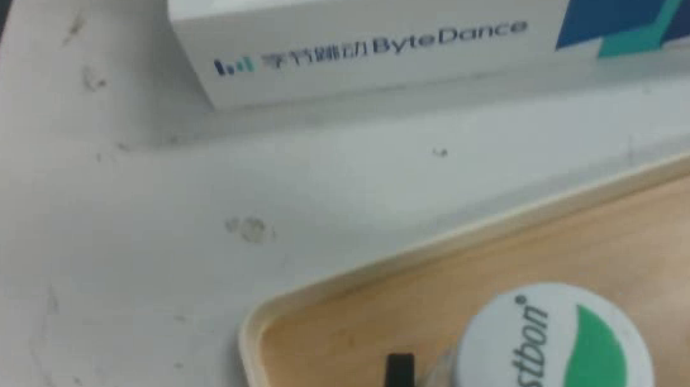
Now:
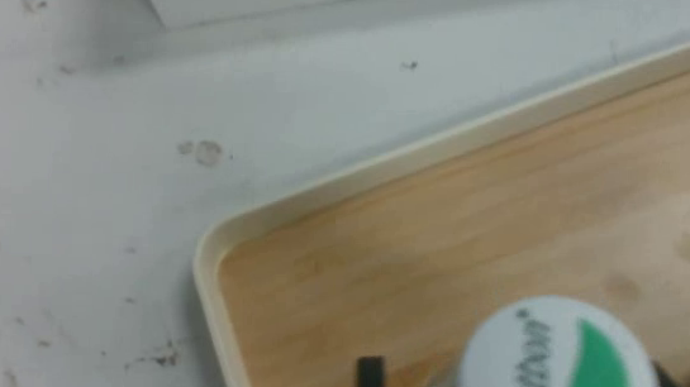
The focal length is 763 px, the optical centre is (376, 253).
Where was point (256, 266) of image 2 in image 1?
[294, 338]
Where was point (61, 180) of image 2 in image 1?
[118, 250]
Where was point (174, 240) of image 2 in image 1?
[220, 311]
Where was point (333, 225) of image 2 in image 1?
[366, 303]
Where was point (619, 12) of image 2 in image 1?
[637, 108]
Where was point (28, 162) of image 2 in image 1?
[88, 233]
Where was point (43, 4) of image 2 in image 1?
[102, 83]
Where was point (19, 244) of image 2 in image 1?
[79, 310]
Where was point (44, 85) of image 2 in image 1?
[105, 160]
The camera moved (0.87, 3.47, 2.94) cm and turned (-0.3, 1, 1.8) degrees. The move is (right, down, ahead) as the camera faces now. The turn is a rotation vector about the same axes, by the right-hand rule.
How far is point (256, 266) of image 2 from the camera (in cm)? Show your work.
Same point in image 1: (294, 338)
Lens distortion: small
Without the rotation = (294, 338) rotated by (0.3, -1, -1.8) degrees = (283, 337)
Parallax in y = 337 - 266 = 71 px
Pixels from centre = 337 - 253 = 84 px
Depth = (focal length · move down - pixels from centre · move ahead) / parallax = (763 · 3.47 - 84 · 2.94) / 71 = (2647.61 - 246.96) / 71 = 2400.65 / 71 = 33.8 cm
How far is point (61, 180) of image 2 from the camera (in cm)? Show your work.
Same point in image 1: (118, 250)
Lens distortion: small
Without the rotation = (118, 250) rotated by (0.3, -1, -1.8) degrees = (103, 254)
Parallax in y = 254 - 180 = 74 px
Pixels from centre = 254 - 253 = 1 px
Depth = (focal length · move down - pixels from centre · move ahead) / parallax = (763 · 3.47 - 1 · 2.94) / 74 = (2647.61 - 2.94) / 74 = 2644.67 / 74 = 35.7 cm
